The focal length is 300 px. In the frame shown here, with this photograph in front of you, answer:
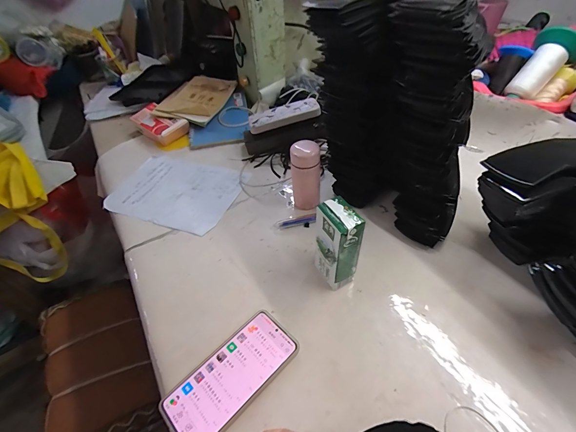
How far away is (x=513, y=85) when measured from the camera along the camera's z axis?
23.20 inches

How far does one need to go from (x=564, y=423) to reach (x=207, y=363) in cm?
39.4

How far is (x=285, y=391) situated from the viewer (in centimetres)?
35.3

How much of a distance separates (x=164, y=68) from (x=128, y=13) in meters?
0.23

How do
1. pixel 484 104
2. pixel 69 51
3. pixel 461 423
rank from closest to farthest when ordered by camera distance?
pixel 461 423 < pixel 484 104 < pixel 69 51

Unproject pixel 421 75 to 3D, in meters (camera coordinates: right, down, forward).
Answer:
(0.159, -0.167, 0.356)

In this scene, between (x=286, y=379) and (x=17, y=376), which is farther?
(x=17, y=376)

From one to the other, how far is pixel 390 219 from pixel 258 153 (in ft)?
1.06

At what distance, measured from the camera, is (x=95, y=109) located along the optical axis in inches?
35.32

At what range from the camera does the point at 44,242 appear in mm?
943

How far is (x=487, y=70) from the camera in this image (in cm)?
64.3

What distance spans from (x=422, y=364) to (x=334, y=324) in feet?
0.38

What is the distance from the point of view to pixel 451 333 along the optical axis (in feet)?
1.27

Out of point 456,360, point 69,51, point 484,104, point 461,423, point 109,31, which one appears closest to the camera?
point 461,423

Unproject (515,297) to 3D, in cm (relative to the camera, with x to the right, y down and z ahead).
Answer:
(31.6, 11.3, 41.7)

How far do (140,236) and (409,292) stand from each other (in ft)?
1.50

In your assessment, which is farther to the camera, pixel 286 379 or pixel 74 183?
pixel 74 183

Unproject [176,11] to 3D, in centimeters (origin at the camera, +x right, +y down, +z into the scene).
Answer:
(-37.3, -68.6, 100.7)

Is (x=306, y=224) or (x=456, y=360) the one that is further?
(x=306, y=224)

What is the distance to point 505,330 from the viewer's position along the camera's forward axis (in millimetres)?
387

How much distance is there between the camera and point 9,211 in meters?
0.70

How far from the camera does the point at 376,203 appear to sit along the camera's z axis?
553mm

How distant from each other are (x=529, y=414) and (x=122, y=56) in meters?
1.32
